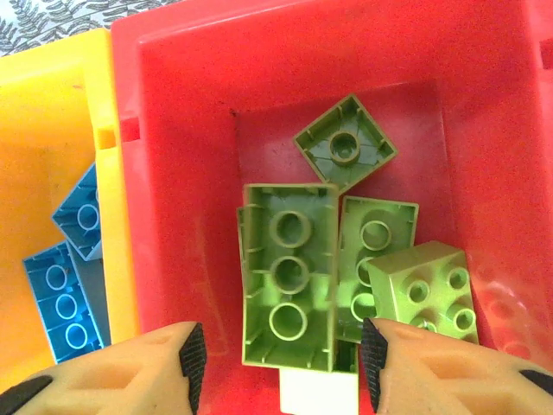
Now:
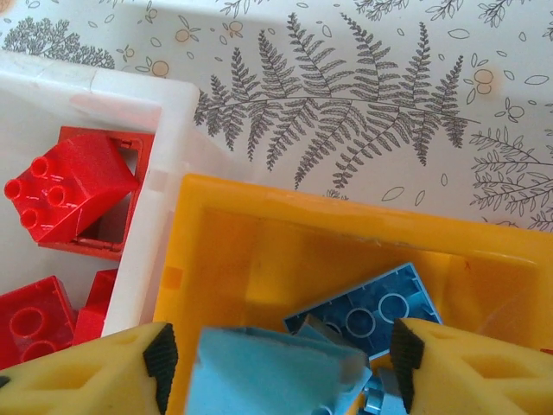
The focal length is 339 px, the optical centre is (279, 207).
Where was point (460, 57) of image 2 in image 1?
out of view
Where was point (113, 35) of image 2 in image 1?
out of view
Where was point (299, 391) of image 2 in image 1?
out of view
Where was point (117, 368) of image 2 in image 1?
on the gripper
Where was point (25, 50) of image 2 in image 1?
out of view
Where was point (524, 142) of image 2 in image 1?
out of view
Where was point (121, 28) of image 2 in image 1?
out of view
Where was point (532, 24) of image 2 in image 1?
out of view
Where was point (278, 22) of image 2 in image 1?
out of view
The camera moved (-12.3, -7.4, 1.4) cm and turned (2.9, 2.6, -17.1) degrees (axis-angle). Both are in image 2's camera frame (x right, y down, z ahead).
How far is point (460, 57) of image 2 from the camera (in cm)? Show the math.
Match in image 1: out of view, so can't triangulate
Estimated depth ≈ 17.6 cm
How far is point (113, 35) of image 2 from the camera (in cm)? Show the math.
Match in image 1: out of view, so can't triangulate
Estimated depth ≈ 21.4 cm
